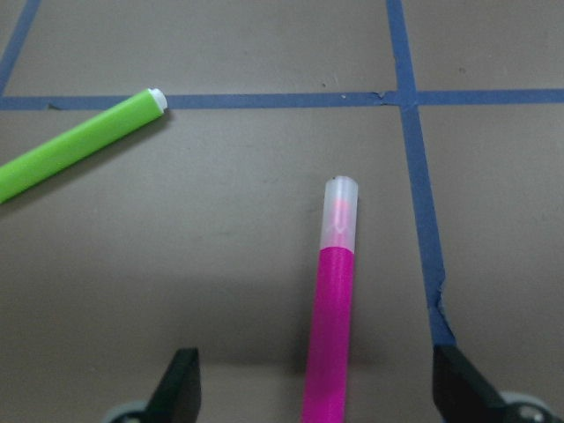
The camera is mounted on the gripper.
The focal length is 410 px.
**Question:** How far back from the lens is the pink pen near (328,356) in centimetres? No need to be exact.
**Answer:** 16

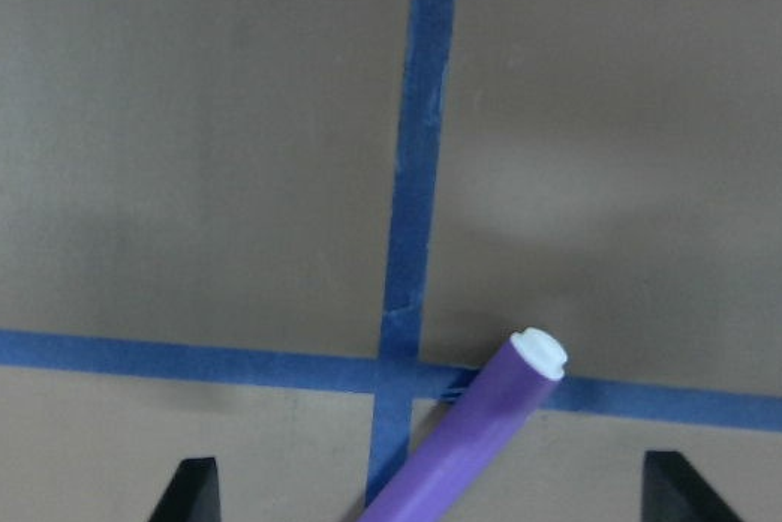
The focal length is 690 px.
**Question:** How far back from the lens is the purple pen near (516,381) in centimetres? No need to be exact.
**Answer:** 16

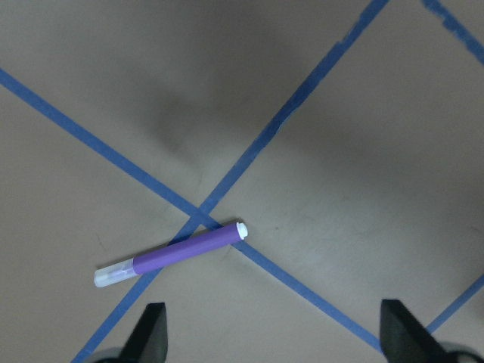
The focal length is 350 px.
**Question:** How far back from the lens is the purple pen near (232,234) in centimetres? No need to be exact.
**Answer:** 28

